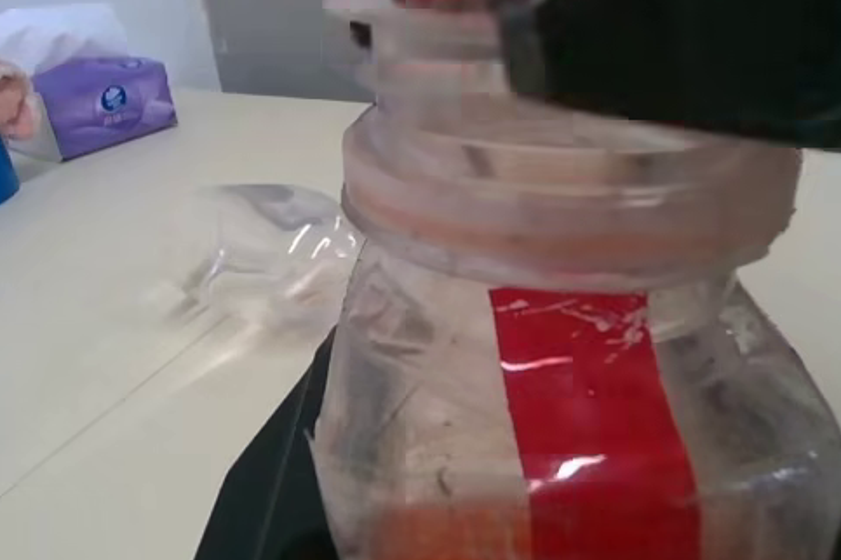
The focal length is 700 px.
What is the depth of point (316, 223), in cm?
32.4
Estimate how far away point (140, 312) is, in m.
0.36
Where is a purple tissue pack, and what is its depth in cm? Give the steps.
Location: (103, 103)
Endpoints: (75, 59), (103, 149)
Apparent size = sqrt((103 - 75)^2 + (149 - 59)^2) = 94 px
True size ≈ 8.4 cm
Distance from the camera = focal length * true size / apparent size = 700 * 8.4 / 94 = 62.6 cm
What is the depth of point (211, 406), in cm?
29.1
